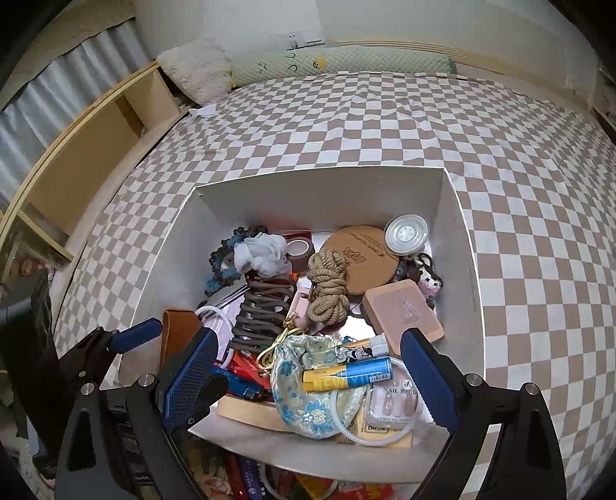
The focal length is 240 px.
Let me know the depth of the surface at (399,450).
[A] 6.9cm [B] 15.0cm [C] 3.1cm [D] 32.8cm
B

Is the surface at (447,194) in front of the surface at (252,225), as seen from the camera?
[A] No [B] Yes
B

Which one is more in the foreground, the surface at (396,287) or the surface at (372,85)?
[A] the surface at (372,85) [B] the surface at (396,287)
B

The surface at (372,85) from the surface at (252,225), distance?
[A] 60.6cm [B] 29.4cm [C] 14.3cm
A

